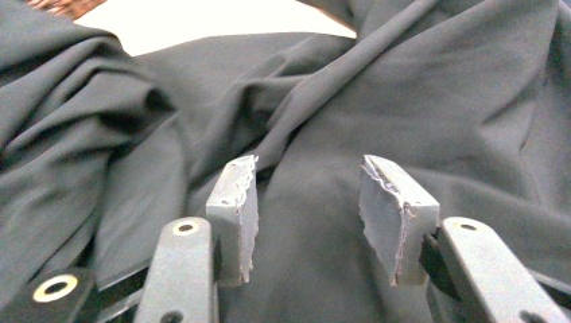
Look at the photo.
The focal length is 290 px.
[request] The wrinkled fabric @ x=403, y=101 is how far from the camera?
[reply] 167mm
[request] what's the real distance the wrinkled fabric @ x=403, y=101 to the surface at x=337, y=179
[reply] 59mm
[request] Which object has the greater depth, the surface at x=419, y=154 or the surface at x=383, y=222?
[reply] the surface at x=419, y=154
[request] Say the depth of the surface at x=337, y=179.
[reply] 161mm
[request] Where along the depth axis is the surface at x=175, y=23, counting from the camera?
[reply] 254mm
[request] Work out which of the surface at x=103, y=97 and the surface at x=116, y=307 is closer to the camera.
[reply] the surface at x=116, y=307
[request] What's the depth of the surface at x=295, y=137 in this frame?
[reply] 174mm
